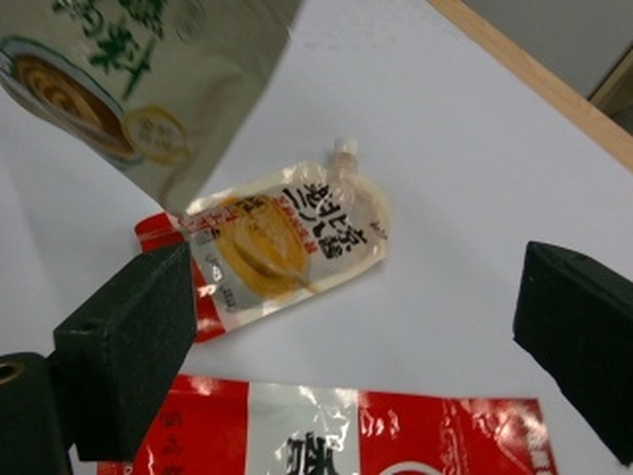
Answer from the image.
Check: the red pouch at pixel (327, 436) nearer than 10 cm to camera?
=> nope
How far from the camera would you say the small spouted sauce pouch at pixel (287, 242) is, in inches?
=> 10.1 in
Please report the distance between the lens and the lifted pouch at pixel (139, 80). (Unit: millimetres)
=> 175 mm
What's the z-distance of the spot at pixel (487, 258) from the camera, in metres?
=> 0.295 m
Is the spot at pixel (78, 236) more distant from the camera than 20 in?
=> nope
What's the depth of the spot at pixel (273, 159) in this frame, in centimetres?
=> 31.6 cm
